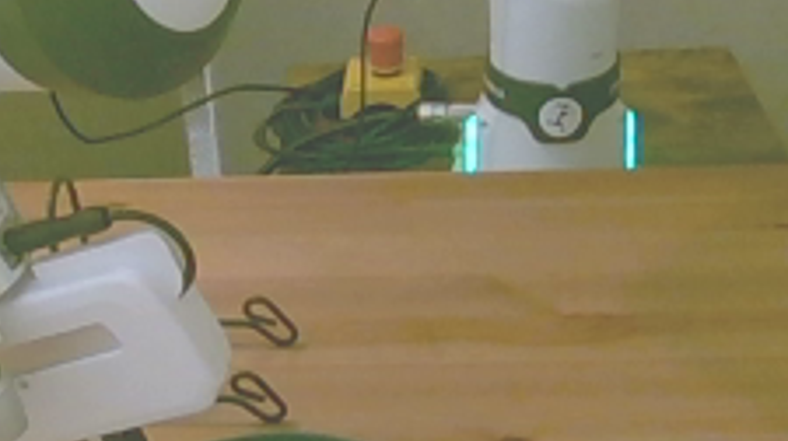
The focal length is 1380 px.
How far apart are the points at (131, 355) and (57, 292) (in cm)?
3.9
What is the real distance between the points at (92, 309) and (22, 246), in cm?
3.8
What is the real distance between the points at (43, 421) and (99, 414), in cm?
2.5
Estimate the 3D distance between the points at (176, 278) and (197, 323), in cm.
2.4
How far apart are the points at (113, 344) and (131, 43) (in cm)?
13.0
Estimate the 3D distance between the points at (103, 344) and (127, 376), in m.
0.016
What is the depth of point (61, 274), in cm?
53.8
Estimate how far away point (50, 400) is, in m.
0.568
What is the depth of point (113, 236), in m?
0.538
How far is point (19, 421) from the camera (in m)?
0.576
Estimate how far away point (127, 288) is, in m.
0.533
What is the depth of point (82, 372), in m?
0.558
